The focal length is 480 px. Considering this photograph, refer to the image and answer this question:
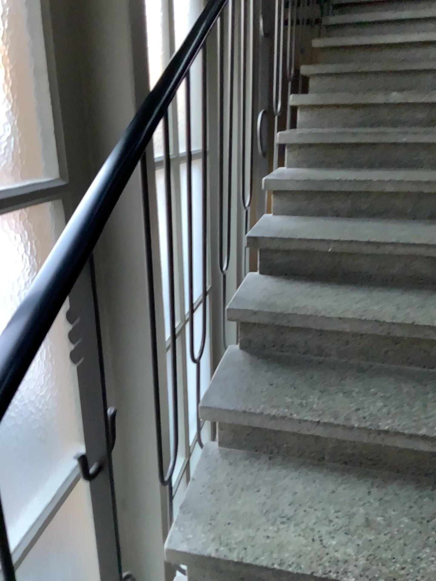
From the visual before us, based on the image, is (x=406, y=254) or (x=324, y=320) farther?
(x=406, y=254)

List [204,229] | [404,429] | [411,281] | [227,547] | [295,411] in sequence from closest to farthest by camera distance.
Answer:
1. [227,547]
2. [404,429]
3. [295,411]
4. [204,229]
5. [411,281]

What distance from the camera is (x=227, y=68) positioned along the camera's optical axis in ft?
4.69

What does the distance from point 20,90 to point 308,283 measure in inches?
44.0

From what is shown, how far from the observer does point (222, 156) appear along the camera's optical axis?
4.90 ft

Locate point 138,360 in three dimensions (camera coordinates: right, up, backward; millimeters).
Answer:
(-264, -258, -1608)

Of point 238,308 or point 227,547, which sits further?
point 238,308

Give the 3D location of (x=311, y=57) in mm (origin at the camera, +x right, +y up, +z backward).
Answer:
(599, 1449, -3043)

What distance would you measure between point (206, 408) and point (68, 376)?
561 mm

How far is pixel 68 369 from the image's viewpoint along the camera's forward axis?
1625mm

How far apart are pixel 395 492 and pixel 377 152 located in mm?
1532

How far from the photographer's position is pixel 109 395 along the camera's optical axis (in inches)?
65.9

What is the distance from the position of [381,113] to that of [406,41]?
0.80 meters

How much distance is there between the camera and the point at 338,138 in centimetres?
219

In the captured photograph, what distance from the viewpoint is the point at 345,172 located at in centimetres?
201

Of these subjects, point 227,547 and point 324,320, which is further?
point 324,320

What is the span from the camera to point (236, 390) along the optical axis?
1.37 metres

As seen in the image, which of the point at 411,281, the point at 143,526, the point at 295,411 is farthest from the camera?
the point at 143,526

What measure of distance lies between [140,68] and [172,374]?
2.76 feet

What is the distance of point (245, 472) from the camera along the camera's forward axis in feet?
4.21

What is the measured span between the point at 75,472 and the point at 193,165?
100 cm

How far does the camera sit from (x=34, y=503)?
1226 mm

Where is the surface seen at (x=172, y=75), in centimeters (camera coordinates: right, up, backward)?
(-9, 42, -95)
